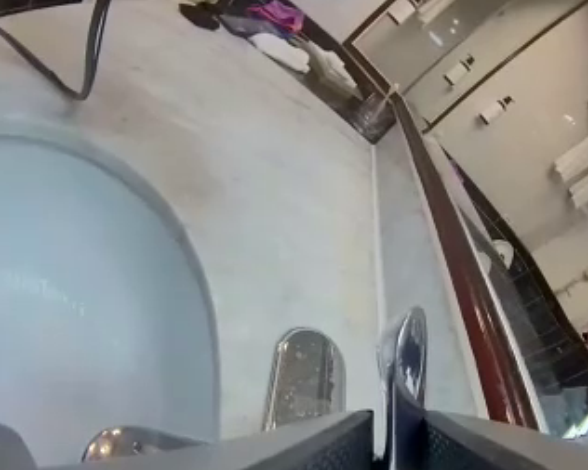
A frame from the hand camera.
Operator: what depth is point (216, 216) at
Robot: Roughly 281 mm.
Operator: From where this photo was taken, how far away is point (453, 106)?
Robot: Roughly 1094 mm.
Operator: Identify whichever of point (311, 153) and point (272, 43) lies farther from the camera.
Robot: Point (272, 43).
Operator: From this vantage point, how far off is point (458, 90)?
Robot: Roughly 1047 mm.
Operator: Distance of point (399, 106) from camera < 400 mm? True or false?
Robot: False.
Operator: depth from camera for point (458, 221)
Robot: Roughly 287 mm.
